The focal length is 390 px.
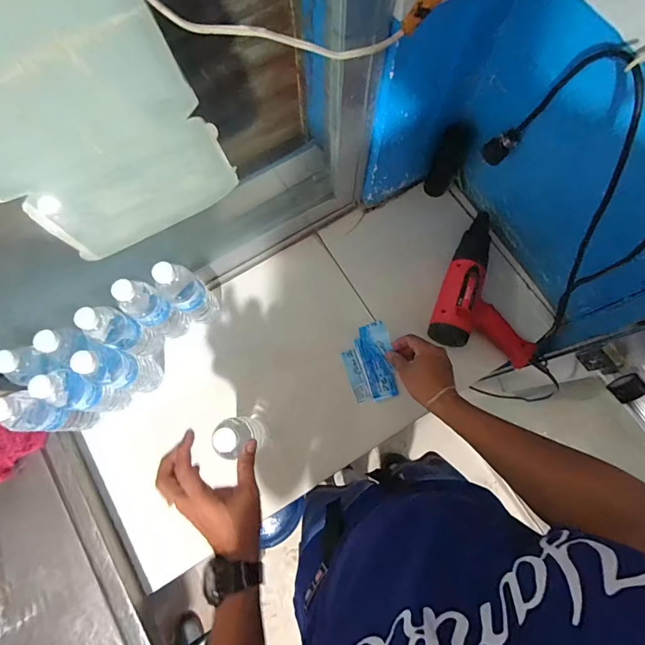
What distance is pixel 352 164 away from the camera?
67.1cm

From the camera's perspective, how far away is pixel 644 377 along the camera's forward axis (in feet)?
1.832

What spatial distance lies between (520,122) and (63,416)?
844mm

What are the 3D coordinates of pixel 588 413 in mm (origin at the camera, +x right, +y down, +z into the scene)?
(554, 189, 811)

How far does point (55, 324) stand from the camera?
2.075ft

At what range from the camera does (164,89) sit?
1.271 feet

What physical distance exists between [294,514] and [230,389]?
55.3cm

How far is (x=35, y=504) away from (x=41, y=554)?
7.7 centimetres

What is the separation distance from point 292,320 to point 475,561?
50.6cm

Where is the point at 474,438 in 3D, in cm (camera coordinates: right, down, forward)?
(20.7, 15.8, 53.0)

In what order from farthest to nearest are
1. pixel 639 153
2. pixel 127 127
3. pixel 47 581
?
pixel 47 581 > pixel 639 153 > pixel 127 127

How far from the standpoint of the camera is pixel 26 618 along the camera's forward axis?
0.597 m

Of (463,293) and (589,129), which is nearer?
(589,129)

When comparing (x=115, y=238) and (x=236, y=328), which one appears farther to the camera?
(x=236, y=328)

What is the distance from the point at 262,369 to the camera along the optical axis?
2.416 ft

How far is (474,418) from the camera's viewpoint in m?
0.535

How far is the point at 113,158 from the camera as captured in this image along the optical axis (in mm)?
436

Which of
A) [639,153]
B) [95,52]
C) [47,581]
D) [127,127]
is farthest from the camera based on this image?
[47,581]

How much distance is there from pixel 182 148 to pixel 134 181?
7.3 centimetres

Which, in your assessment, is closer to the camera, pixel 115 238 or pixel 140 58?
pixel 140 58

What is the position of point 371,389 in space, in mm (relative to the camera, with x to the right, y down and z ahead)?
(90, 123, 711)

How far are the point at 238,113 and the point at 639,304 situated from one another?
0.808 metres

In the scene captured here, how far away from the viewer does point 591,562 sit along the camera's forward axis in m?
0.275
